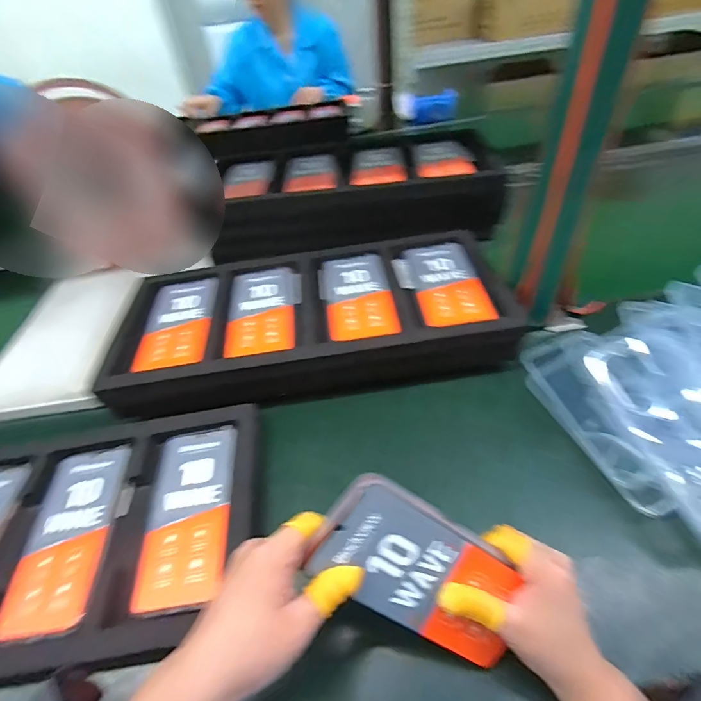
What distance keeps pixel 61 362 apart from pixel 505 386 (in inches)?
26.88

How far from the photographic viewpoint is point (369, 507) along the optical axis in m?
0.25

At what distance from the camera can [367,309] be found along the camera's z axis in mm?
484

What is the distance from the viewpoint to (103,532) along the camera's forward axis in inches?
15.08

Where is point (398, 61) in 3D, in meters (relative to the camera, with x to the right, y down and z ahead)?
(0.203, -1.211, 1.644)

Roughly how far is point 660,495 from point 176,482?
460mm

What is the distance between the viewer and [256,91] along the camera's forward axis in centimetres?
145.7

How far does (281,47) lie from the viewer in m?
1.37

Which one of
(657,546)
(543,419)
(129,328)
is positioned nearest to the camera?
(657,546)

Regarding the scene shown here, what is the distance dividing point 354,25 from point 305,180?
1954 mm

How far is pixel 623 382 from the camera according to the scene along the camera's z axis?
0.41 meters

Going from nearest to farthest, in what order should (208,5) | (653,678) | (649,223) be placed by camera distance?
(653,678) → (649,223) → (208,5)

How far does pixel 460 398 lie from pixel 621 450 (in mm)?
164

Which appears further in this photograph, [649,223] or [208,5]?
[208,5]

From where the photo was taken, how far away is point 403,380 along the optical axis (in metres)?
0.49

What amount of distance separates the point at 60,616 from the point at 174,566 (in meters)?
0.10

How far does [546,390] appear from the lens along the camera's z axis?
0.45 meters

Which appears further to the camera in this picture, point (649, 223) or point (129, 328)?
point (649, 223)

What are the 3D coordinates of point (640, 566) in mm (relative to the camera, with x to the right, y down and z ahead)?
(241, 179, 326)

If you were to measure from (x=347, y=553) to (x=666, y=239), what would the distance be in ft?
4.00

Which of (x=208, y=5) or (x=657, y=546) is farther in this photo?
(x=208, y=5)

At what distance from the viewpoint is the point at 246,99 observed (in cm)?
147.4

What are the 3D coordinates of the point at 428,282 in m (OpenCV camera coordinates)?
(0.101, -0.088, 0.507)
